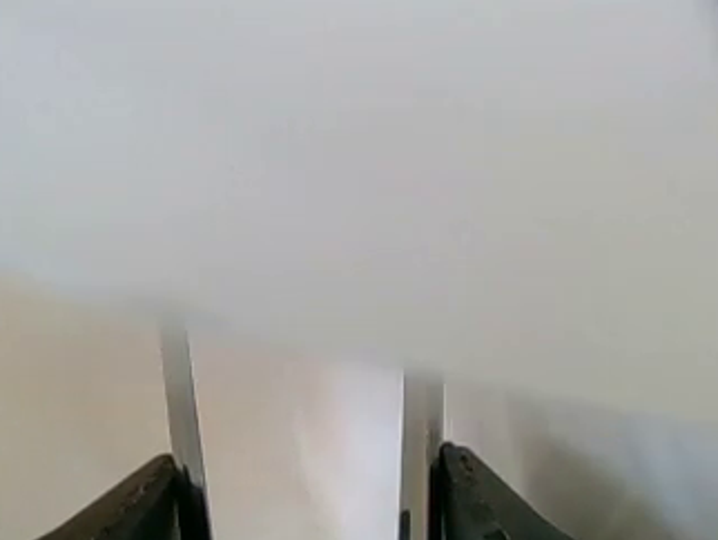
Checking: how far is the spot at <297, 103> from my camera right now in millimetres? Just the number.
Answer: 177
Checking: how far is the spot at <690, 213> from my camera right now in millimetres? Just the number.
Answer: 156
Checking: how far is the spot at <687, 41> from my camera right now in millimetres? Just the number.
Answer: 161
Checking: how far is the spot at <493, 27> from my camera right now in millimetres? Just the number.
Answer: 169
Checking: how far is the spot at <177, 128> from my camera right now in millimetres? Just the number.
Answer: 181
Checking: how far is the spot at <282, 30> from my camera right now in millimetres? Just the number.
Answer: 179
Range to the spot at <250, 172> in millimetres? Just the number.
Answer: 179
